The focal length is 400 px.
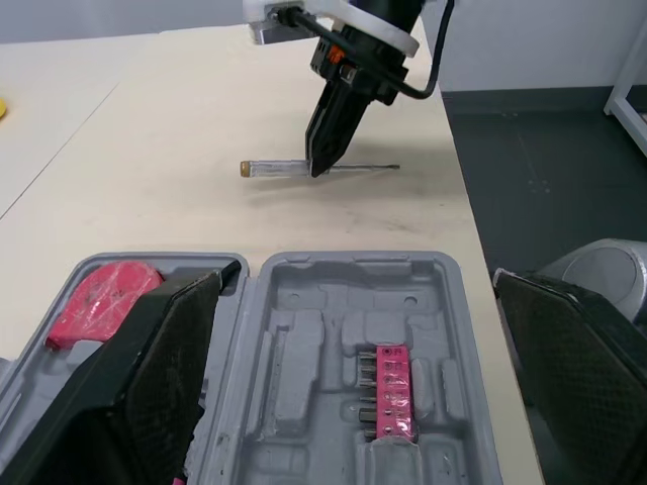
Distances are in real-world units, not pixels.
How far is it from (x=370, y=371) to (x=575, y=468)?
0.14 m

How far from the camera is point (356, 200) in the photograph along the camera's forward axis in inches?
12.10

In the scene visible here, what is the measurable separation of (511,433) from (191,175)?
299 mm

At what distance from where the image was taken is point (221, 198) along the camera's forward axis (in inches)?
12.66

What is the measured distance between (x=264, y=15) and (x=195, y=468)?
0.25m

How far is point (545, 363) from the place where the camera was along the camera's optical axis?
80 mm

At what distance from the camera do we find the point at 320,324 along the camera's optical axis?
220 millimetres

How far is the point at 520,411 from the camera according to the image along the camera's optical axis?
0.640 ft

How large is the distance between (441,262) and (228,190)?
0.18 metres

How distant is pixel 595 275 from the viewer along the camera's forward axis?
0.31 metres

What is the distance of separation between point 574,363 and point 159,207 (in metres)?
0.31

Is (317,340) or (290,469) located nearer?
(290,469)

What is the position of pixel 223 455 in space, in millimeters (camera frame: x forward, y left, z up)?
(176, 45, -94)

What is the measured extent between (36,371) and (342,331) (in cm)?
17.1

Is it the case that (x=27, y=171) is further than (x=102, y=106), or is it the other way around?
(x=102, y=106)

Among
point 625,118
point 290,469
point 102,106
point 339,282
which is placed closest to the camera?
point 290,469

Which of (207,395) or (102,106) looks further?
(102,106)

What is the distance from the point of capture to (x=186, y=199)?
1.068 feet

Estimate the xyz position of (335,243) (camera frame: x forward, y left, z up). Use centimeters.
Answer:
(28.0, -0.7, 0.1)

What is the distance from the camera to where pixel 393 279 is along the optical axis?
0.24 meters

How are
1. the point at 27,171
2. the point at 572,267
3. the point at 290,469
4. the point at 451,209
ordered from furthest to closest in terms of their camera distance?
the point at 27,171, the point at 572,267, the point at 451,209, the point at 290,469

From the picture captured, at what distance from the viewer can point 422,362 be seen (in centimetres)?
20.4

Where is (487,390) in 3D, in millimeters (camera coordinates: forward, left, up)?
(202, -83, -75)
